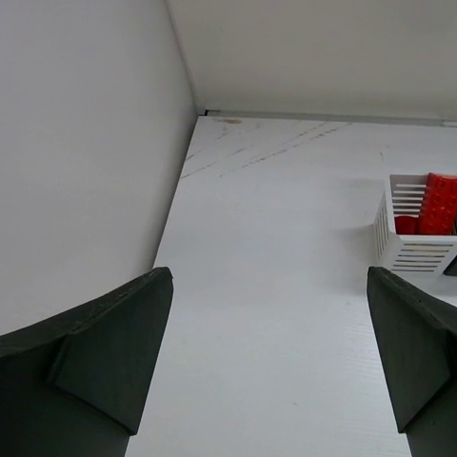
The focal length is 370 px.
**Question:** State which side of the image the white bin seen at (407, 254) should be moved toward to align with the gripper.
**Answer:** left

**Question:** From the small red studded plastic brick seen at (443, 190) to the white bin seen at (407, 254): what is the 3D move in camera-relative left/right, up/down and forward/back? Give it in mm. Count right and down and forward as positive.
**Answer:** [-33, +67, +14]

